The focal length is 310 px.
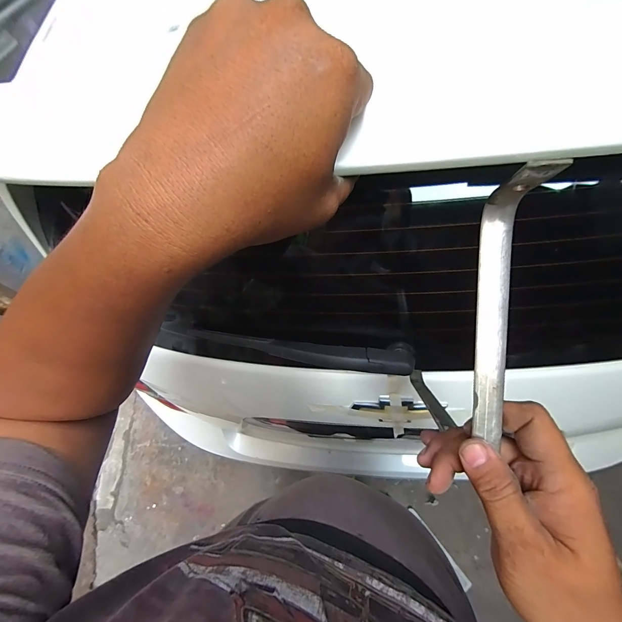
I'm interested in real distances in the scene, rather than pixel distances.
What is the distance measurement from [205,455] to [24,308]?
1.528 metres

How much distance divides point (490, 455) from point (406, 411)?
1.082 feet

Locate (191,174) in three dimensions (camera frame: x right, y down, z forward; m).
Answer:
(-0.047, -0.054, 0.121)

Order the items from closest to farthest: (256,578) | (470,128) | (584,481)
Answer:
(584,481), (256,578), (470,128)

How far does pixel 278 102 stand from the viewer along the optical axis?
12.0cm

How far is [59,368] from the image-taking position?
7.36 inches

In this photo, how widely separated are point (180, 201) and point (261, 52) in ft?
0.212

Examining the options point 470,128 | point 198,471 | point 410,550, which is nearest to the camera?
point 470,128

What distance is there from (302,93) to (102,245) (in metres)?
0.104

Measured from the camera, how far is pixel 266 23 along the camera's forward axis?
0.117m

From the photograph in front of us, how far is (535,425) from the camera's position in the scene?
20.1 centimetres

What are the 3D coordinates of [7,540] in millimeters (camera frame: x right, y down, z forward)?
(-165, 125, 167)

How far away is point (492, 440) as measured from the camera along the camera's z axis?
21.3 cm

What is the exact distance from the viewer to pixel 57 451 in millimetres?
207

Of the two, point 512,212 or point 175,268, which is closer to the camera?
point 175,268

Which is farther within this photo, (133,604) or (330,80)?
(133,604)

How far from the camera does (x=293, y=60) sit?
11.8 cm

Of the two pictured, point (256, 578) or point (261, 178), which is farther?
point (256, 578)

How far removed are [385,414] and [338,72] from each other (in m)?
0.510

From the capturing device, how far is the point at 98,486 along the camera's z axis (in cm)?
146.9

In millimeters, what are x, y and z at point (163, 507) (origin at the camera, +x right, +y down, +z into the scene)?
(-676, 903, 1411)

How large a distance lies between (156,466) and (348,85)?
70.88 inches

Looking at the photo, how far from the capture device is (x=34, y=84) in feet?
1.516
